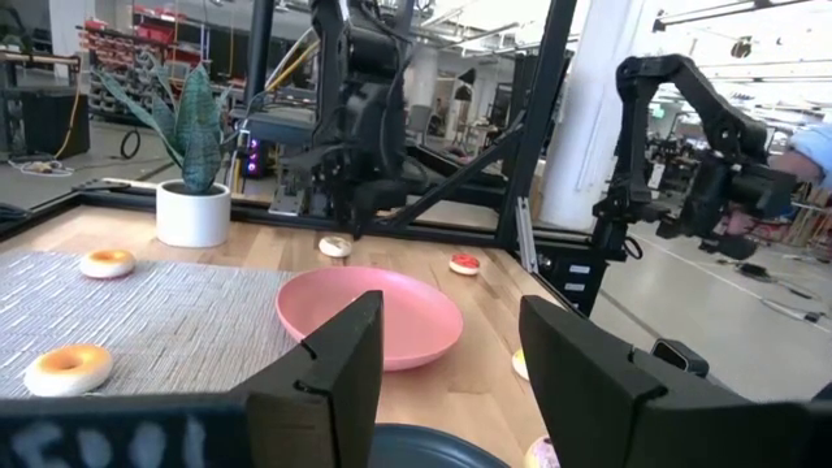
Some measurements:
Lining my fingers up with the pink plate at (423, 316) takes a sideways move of 0.8 centimetres to the left.
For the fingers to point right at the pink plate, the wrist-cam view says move down.
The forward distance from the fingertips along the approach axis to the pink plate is 29.5 centimetres.
